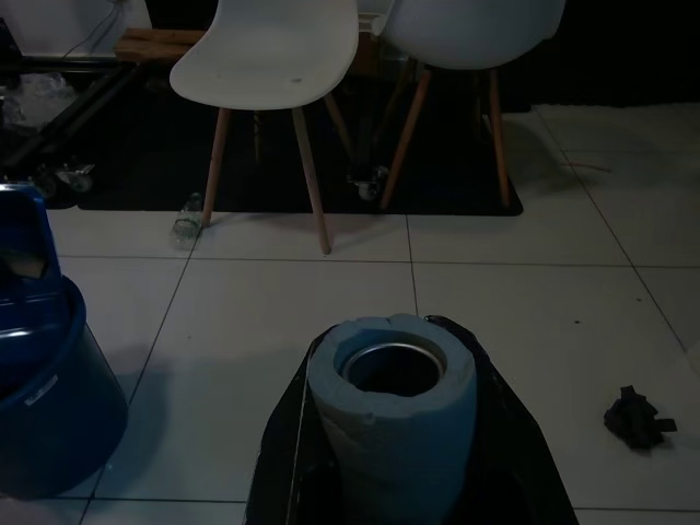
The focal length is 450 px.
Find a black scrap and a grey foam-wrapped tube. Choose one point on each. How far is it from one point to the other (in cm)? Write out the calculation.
Black scrap: at (634, 418), depth ≈ 80.3 cm
Grey foam-wrapped tube: at (393, 410), depth ≈ 6.0 cm
Difference in the image plane ≈ 57.6 cm
Depth difference = 80.3 - 6.0 = 74.3 cm
Distance = sqrt(difference in the image plane^2 + depth difference^2) = sqrt(57.6^2 + 74.3^2) = 94.0 cm
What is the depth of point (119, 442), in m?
0.830
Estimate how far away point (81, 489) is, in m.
0.780
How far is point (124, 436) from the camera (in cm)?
83.6
